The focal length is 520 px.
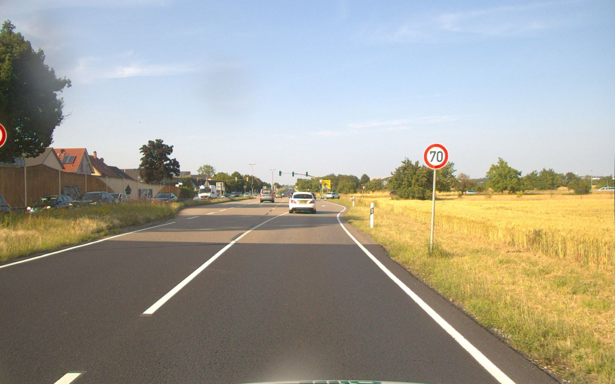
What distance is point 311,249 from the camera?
13438 millimetres

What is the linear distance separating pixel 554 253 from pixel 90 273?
11.0 metres

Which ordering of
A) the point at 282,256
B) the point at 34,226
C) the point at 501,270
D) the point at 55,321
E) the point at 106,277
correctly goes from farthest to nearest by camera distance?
the point at 34,226
the point at 282,256
the point at 501,270
the point at 106,277
the point at 55,321

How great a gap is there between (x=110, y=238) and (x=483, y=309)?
12.0m

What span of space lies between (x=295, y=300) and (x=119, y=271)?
13.2 ft

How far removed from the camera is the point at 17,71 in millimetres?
37451

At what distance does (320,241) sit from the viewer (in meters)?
16.0

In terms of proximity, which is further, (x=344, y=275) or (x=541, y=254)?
(x=541, y=254)

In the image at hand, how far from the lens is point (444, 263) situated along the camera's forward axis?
10.8 meters

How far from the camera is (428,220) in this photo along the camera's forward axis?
2799 cm

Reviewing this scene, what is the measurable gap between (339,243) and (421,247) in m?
2.65

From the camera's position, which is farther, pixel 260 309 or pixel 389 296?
pixel 389 296

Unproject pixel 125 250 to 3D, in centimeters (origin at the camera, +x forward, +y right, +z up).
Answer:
(1274, -461, -145)

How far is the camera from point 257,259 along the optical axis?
458 inches

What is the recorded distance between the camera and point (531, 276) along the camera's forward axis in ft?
30.6

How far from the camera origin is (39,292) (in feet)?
25.0

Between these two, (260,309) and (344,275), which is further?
(344,275)

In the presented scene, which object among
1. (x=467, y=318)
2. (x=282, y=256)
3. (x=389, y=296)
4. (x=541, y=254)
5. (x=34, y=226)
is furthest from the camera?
(x=34, y=226)

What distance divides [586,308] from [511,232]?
9.88 metres

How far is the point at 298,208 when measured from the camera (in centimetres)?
3409

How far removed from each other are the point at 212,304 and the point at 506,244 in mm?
11907

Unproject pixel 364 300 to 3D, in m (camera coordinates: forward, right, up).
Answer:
(7.40, 0.74, -1.53)

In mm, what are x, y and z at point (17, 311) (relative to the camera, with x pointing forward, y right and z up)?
(6478, -3697, -1464)
